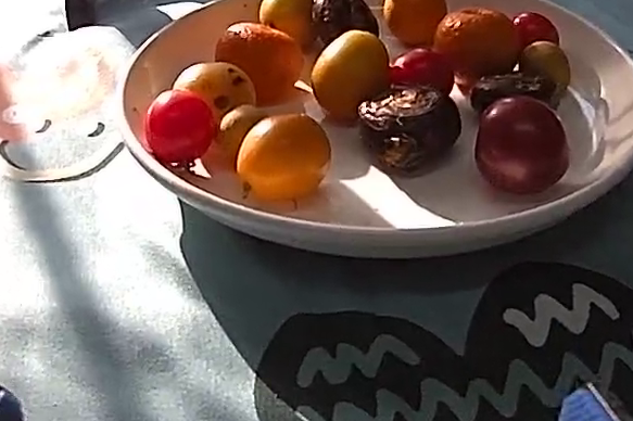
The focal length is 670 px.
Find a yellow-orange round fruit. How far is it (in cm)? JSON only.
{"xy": [282, 157], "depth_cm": 25.4}
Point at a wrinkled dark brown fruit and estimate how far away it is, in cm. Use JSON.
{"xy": [408, 128], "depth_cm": 27.5}
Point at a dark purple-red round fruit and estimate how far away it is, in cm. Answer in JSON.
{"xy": [520, 142], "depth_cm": 24.7}
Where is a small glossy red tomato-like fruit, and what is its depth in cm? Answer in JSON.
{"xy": [179, 125], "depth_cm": 27.4}
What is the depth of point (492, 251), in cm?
25.0
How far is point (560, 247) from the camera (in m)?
0.250
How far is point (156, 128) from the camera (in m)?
0.273
